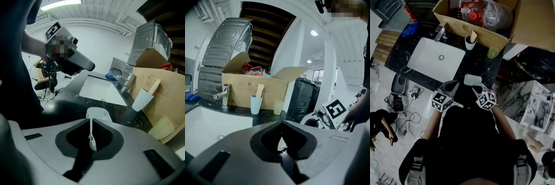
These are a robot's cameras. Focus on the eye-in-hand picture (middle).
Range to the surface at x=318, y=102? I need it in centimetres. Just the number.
103.1
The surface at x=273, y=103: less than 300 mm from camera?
no
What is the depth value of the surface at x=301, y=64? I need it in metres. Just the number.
4.991
